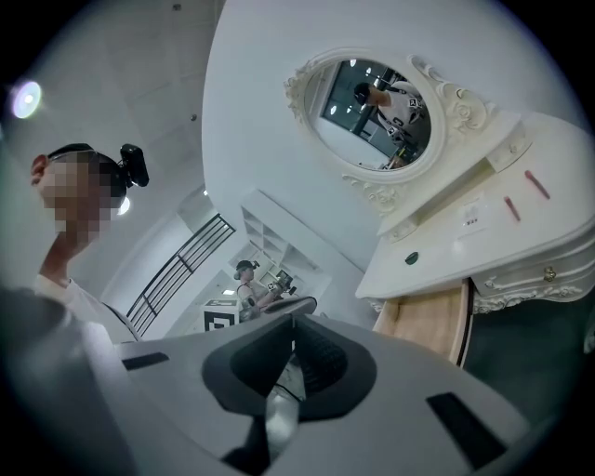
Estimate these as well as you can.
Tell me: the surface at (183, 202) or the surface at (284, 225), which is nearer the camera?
The surface at (284, 225)
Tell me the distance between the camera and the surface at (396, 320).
About 0.45 metres
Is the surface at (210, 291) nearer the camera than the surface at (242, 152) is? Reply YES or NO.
NO
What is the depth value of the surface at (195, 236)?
About 3.37 metres
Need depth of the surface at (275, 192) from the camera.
About 1.26 metres
